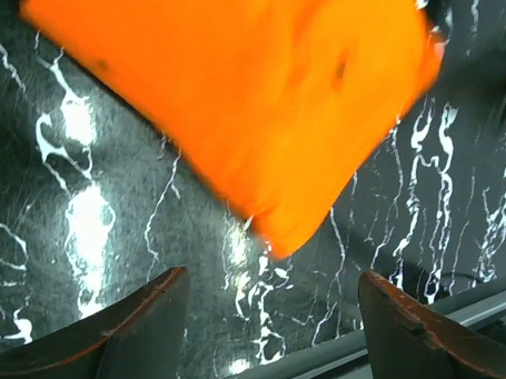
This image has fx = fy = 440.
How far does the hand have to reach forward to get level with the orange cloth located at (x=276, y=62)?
around 0.152 m
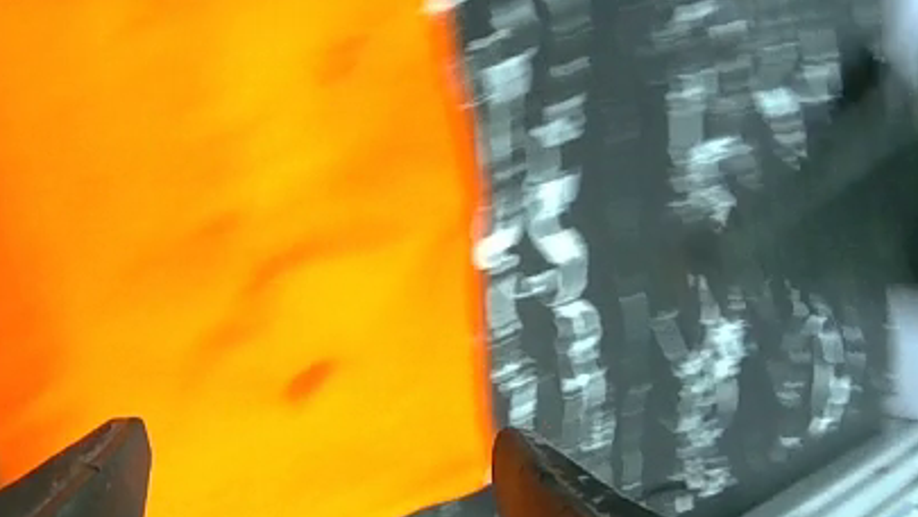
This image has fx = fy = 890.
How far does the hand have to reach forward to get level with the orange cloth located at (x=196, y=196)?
around 0.130 m
